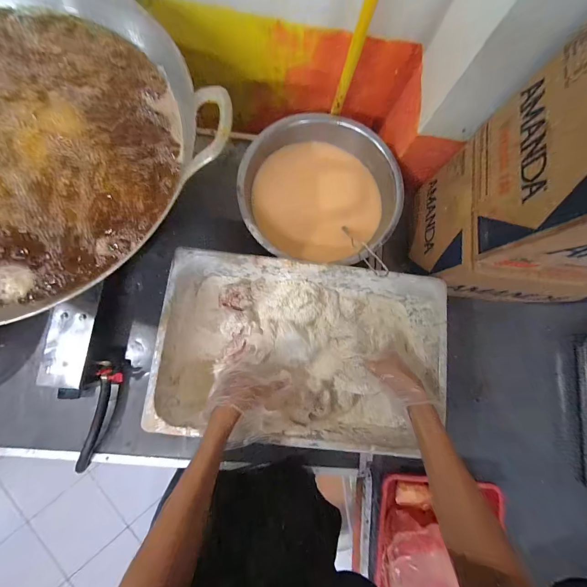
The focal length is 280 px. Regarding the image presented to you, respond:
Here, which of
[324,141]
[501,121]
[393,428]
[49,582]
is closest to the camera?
[501,121]

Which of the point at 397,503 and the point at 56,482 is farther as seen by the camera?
the point at 56,482

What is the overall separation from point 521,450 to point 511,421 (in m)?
0.07

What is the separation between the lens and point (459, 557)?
358mm

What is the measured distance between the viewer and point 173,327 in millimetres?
521

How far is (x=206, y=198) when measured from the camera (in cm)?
69.1

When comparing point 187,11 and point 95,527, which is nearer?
point 187,11

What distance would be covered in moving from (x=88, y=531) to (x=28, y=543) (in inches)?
8.81

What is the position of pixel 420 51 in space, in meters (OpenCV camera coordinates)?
(0.258, -0.494, 0.571)

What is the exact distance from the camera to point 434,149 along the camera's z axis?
0.58m

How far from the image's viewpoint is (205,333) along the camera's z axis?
0.63m

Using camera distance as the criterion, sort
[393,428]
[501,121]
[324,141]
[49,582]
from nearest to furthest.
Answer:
[501,121] < [393,428] < [324,141] < [49,582]

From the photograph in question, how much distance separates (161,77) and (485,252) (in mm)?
584

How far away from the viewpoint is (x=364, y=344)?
577mm

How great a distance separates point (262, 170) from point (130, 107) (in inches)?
10.06

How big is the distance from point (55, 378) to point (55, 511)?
1282mm

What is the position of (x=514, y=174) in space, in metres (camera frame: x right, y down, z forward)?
(0.310, -0.167, 0.393)

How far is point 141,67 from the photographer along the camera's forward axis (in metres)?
0.45

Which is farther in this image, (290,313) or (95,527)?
(95,527)

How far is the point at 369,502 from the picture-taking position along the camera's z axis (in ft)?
1.99

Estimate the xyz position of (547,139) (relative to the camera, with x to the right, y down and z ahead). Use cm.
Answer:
(31.6, -19.1, 34.9)

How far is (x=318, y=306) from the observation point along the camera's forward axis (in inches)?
23.16

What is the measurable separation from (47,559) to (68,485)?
27.6 cm
